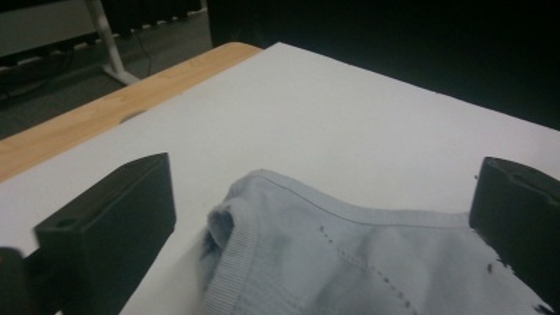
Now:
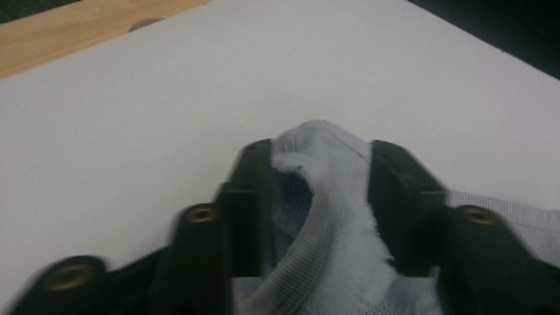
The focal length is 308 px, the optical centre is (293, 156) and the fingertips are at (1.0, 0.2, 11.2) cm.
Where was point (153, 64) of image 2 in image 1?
[137, 146]
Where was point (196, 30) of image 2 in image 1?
[173, 114]
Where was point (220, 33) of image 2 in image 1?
[193, 113]
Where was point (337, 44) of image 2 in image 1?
[291, 108]
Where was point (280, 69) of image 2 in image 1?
[241, 135]
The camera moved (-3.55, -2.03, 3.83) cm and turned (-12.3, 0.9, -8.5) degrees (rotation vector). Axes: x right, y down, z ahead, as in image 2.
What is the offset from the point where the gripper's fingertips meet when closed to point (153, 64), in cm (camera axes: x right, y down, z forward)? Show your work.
Match in image 1: (137, 146)
Lens distortion: small
With the camera's turn undone = (137, 146) rotated by (12.3, -0.9, 8.5) degrees = (133, 53)
Parallax in x = 133 - 153 = -20 px
Pixels from centre = 133 - 293 = -160 px
Depth = (focal length * move right - pixels from centre * move ahead) / parallax = (308 * (-3.55) - (-160) * 3.83) / (-20) = (-1093.4 - (-612.8)) / (-20) = -480.6 / (-20) = 24.0 cm
Right of the camera ≈ -11.0 cm
Down from the camera ≈ -7.2 cm
Offset = (right, down, depth) - fingertips = (-11.0, -7.2, 24.0) - (1.0, 0.2, 11.2) = (-12.0, -7.4, 12.8) cm
Is that point where the fingertips would close? no
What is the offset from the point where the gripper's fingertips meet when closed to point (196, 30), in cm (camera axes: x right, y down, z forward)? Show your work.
Match in image 1: (173, 114)
Lens distortion: small
With the camera's turn undone = (173, 114) rotated by (12.3, -0.9, 8.5) degrees = (173, 24)
Parallax in x = 173 - 196 = -23 px
Pixels from centre = 173 - 293 = -120 px
Depth = (focal length * move right - pixels from centre * move ahead) / parallax = (308 * (-3.55) - (-120) * 3.83) / (-23) = (-1093.4 - (-459.6)) / (-23) = -633.8 / (-23) = 27.6 cm
Right of the camera = (x - centre x) * depth / focal length = (196 - 293) * 27.6 / 308 = -8.7 cm
Down from the camera = (y - centre y) * depth / focal length = (30 - 156) * 27.6 / 308 = -11.3 cm
Offset = (right, down, depth) - fingertips = (-8.7, -11.3, 27.6) - (1.0, 0.2, 11.2) = (-9.7, -11.5, 16.4) cm
Is that point where the fingertips would close? no
